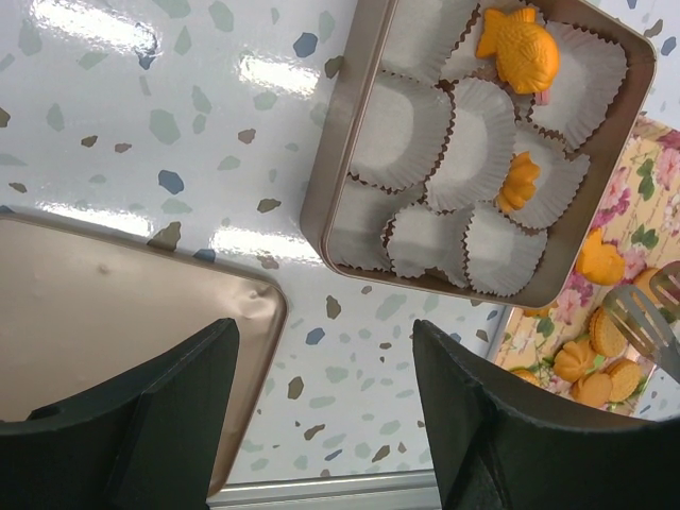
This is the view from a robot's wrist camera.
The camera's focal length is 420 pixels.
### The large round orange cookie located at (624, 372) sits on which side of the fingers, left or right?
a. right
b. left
a

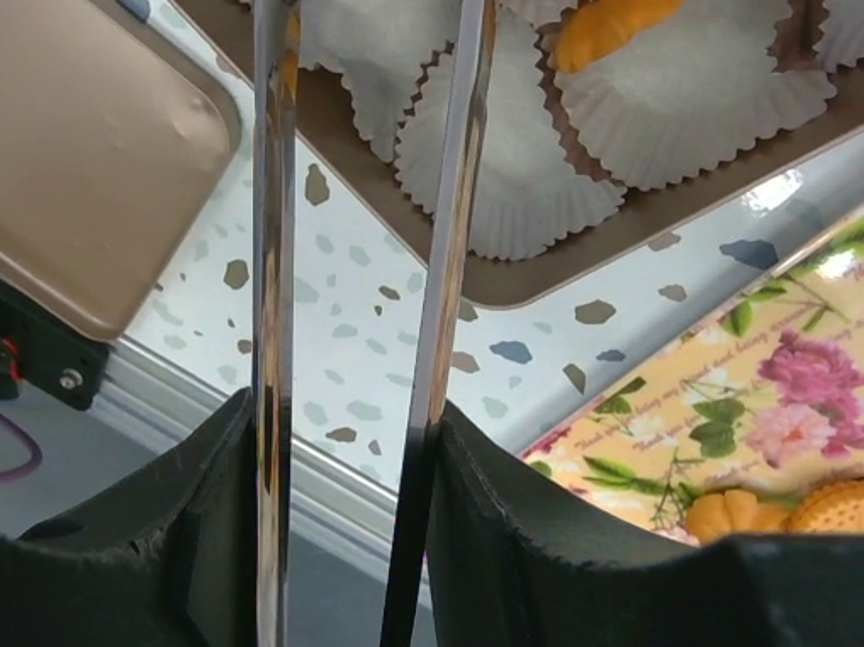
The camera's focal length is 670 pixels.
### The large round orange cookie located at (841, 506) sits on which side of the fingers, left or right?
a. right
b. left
a

